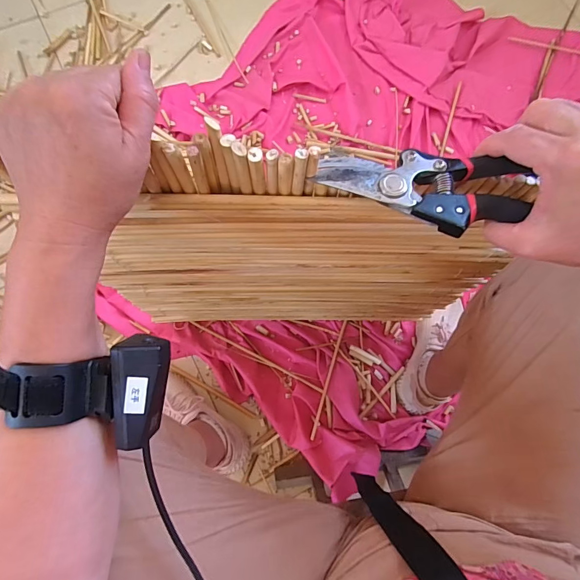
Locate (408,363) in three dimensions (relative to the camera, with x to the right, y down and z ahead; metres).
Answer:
(0.219, 0.136, 0.719)

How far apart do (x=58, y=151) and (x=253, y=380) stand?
1.820 feet

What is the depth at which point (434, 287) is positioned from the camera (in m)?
0.536

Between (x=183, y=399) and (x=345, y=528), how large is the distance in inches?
14.28

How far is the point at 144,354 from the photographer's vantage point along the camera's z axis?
0.239 meters

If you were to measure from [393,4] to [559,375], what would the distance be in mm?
925

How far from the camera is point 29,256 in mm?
216

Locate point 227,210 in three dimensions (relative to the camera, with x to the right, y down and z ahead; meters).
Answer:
(-0.050, -0.065, 0.313)

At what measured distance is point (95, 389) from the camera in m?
0.243

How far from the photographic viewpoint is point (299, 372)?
2.364 feet

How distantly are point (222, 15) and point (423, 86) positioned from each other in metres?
0.502

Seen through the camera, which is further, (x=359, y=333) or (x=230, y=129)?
(x=230, y=129)

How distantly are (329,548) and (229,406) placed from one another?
0.376 m

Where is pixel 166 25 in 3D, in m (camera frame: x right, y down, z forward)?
(-0.292, -0.625, 0.914)

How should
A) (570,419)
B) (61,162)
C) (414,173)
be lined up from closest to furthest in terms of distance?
(61,162) → (414,173) → (570,419)

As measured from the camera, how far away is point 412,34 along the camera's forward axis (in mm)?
898

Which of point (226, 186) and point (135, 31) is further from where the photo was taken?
point (135, 31)

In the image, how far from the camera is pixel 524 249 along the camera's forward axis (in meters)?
0.262

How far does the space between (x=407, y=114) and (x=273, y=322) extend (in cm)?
55.3

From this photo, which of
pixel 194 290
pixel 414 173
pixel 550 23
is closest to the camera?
pixel 414 173

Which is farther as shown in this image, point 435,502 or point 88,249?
point 435,502

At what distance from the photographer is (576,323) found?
0.338m

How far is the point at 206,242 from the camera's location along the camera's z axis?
0.373m
